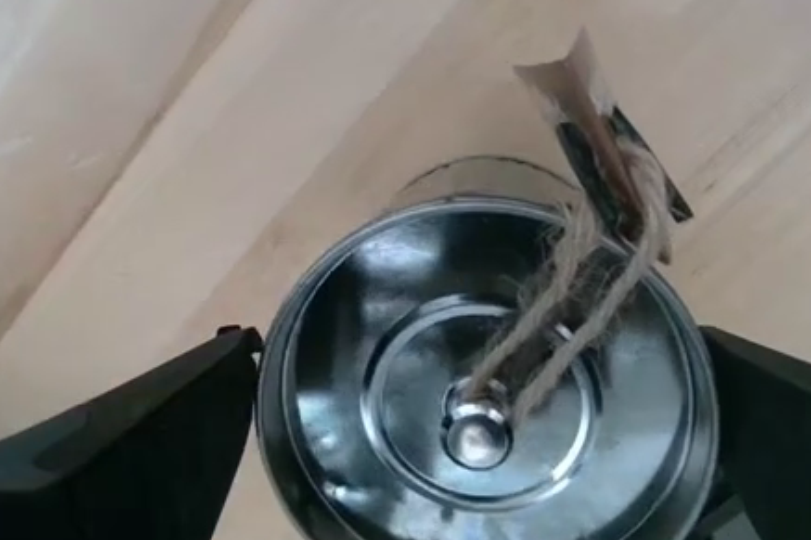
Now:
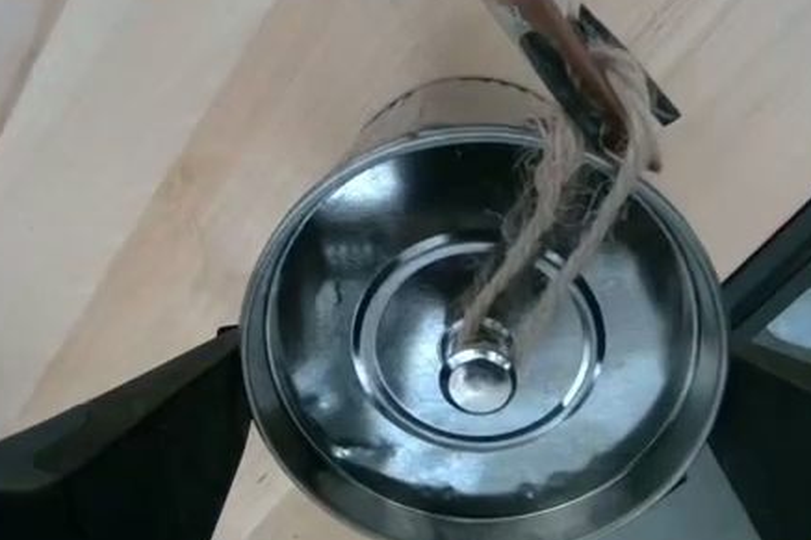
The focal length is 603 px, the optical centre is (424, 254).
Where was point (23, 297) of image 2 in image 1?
[105, 338]
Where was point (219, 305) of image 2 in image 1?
hidden
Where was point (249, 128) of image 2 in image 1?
[344, 201]
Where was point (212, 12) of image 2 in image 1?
[325, 93]
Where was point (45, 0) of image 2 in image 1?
[177, 72]
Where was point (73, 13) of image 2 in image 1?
[200, 85]
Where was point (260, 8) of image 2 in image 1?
[370, 94]
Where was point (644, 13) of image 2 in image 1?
[729, 128]
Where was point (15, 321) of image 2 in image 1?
[93, 361]
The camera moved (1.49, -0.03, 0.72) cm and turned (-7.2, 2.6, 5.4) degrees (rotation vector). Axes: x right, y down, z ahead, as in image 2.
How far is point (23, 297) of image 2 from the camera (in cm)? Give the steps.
Match in image 1: (105, 338)
Lens distortion: small
Corrected for the turn = (105, 338) rotated by (7.2, -2.6, -5.4) degrees = (79, 294)
Disparity in x = 79 - 23 = 56 px
Pixels from centre = 79 - 424 = -345 px
Depth = (focal length * move right - pixels from centre * move ahead) / disparity = (603 * 1.49 - (-345) * 0.72) / 56 = (898.47 - (-248.4)) / 56 = 1146.87 / 56 = 20.5 cm
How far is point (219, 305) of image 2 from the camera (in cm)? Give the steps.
Match in image 1: hidden, so can't triangulate
Depth ~ 19.4 cm
